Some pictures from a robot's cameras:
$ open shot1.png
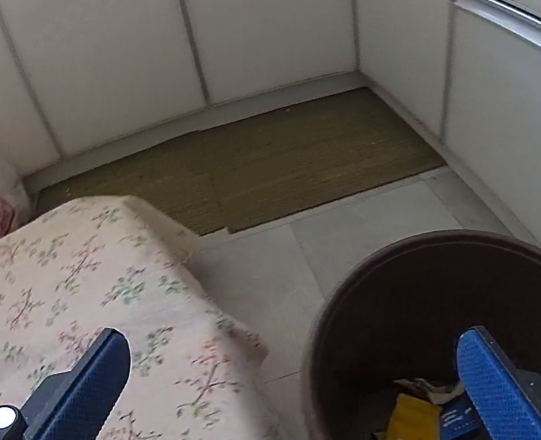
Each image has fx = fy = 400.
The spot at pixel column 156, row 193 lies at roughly 91.8 centimeters from the camera.
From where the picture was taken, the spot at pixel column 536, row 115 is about 45.8 centimeters away.
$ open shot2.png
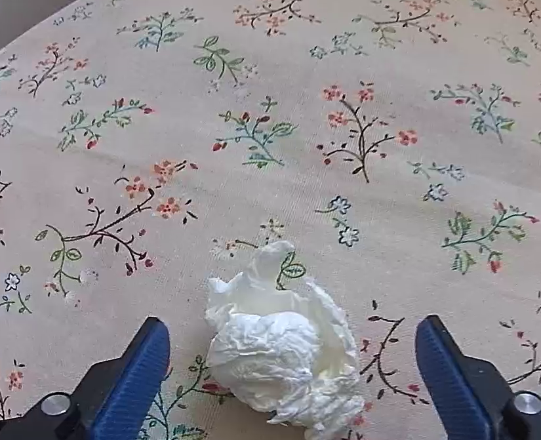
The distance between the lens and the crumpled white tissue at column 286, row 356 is 12.1 centimeters.
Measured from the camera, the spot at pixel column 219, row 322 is 13.2 centimeters away.
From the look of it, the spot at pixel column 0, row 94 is 22.0 centimeters from the camera.
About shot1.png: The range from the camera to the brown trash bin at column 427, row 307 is 38.4 centimeters.
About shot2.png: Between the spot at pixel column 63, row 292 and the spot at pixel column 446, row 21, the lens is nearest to the spot at pixel column 63, row 292.
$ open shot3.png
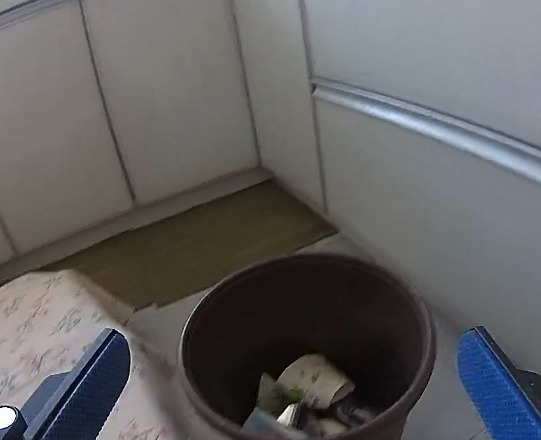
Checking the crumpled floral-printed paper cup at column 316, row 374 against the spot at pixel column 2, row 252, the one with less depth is the crumpled floral-printed paper cup at column 316, row 374.
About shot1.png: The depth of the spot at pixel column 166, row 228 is 62.8 centimeters.
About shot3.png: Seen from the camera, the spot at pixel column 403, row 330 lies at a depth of 42.9 centimeters.
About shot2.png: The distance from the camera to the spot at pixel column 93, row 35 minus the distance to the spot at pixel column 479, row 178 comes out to 6.0 centimeters.
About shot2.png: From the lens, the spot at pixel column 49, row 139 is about 19.8 centimeters away.
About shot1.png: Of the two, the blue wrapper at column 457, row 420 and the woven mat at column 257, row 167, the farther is the woven mat.
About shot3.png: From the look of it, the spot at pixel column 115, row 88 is 99.4 centimeters from the camera.
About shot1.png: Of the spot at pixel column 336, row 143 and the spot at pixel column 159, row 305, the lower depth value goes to the spot at pixel column 159, row 305.
